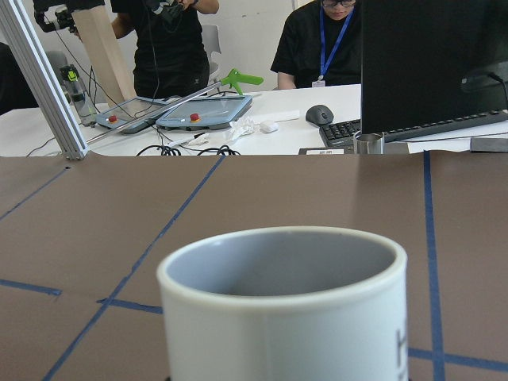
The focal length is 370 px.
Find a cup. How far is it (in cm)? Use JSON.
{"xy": [288, 303], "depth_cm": 11.8}
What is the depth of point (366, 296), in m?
0.123
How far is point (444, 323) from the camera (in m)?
0.377
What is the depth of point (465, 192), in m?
0.545
